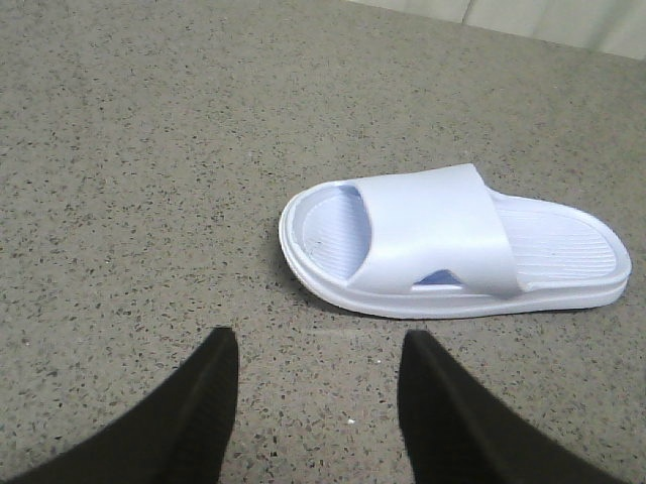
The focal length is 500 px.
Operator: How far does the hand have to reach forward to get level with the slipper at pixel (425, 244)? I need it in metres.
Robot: 0.154m
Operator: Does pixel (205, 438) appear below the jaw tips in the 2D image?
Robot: Yes
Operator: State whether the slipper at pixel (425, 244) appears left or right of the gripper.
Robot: Right
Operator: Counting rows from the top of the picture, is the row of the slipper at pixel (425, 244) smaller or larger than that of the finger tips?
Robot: Smaller
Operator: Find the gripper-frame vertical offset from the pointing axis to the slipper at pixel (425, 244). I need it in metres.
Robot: Down 0.036m
